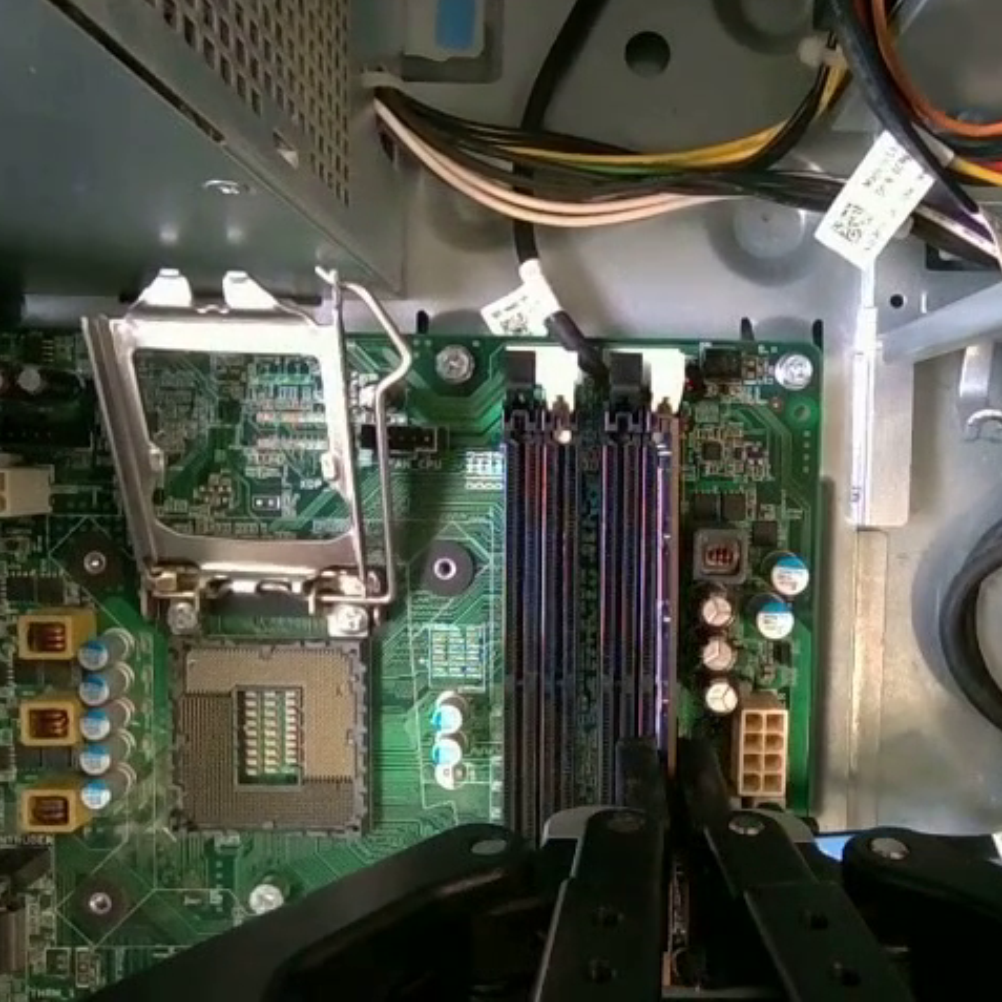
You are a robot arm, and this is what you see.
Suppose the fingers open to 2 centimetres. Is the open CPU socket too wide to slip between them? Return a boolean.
True
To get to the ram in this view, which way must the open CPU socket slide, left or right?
Right
